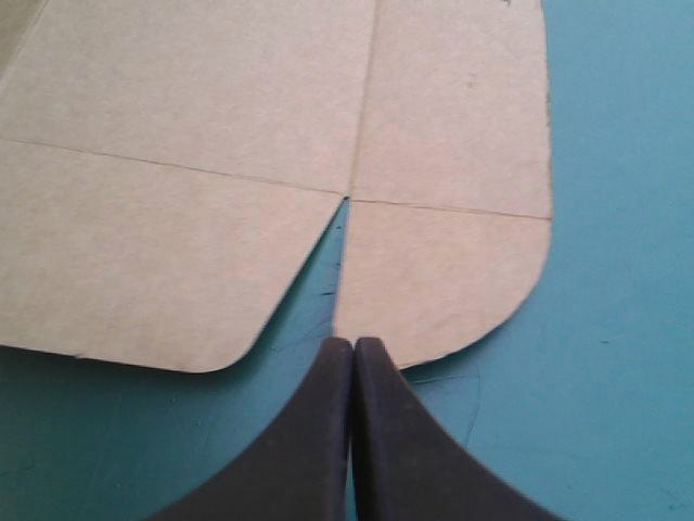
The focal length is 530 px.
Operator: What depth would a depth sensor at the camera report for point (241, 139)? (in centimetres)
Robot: 26.4 cm
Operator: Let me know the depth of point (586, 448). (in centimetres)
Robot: 21.0 cm
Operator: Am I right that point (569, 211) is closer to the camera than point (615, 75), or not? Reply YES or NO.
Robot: YES
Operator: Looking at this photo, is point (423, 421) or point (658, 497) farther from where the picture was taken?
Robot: point (658, 497)
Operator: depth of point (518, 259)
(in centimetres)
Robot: 24.5 cm
